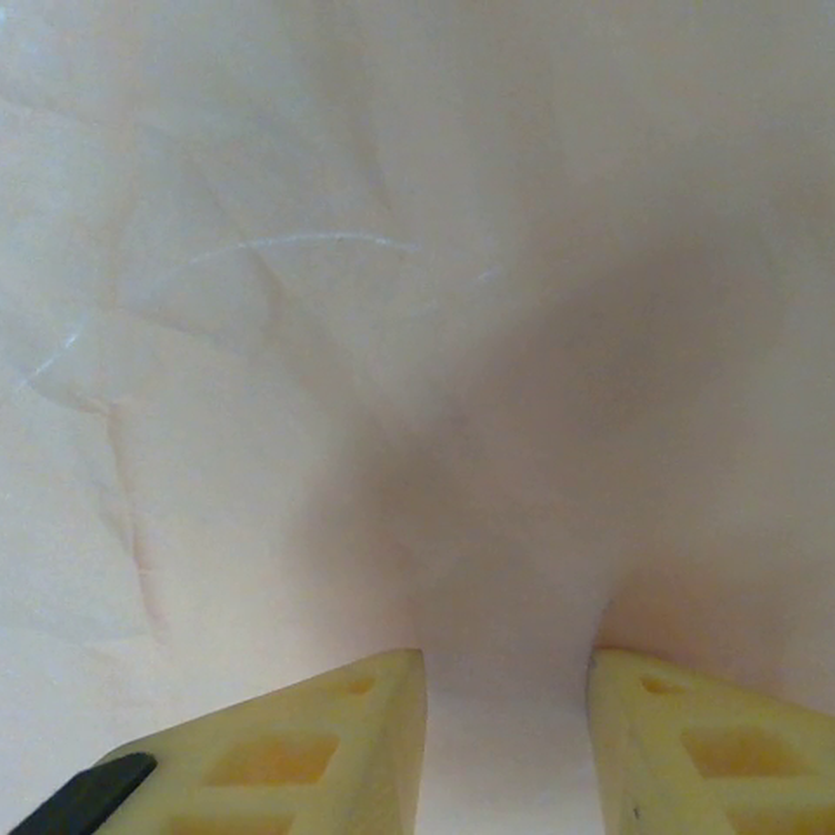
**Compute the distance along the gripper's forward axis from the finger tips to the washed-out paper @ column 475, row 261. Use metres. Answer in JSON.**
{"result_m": 0.006}

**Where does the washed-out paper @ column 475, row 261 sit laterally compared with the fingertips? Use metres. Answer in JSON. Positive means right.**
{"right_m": -0.004}

